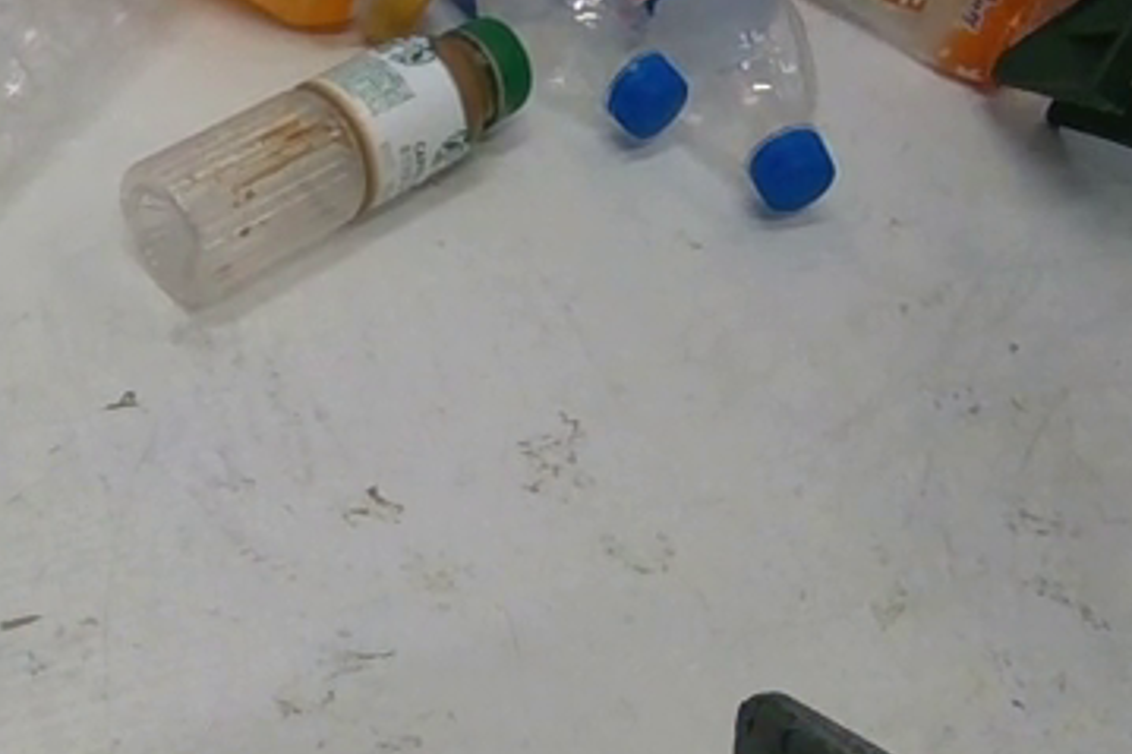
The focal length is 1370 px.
Suppose the photo is turned upside down. Does the bottle at 326,149 end up nearer the top than the green cap at 484,29?
=> yes
After the wrist spins the camera 360 degrees about its viewing axis, where does the bottle at 326,149 appear, left or right?
=> left
